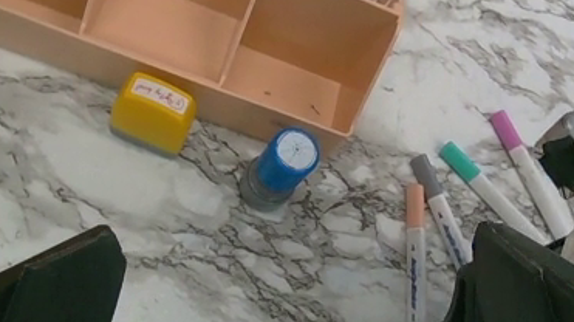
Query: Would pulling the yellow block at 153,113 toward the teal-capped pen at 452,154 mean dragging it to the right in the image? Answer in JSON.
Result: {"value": "yes"}
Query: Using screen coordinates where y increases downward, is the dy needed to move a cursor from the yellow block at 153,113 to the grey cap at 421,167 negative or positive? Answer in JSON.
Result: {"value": "positive"}
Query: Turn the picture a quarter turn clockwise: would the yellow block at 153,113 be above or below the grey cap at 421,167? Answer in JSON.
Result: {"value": "above"}
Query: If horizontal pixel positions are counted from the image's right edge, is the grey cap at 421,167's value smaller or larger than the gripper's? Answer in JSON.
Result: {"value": "smaller"}
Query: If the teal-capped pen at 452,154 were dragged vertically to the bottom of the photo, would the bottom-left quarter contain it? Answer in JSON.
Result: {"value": "no"}
